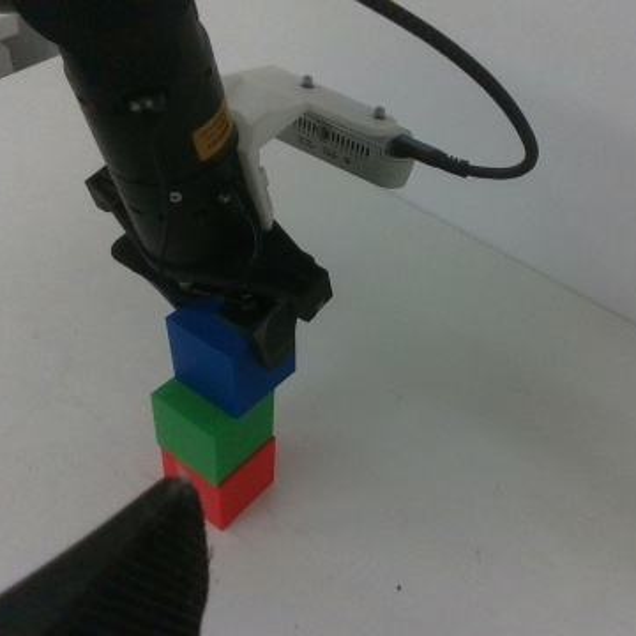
Centering the tool tip on the green cube @ [214, 440] calls for a sideways translation of 4.5 inches to the left.
The blue cube @ [218, 368] lies roughly 13.0 inches from the fingertips.
Depth-wise, along the approach, the green cube @ [214, 440] lies in front of the fingers by 11.6 inches.
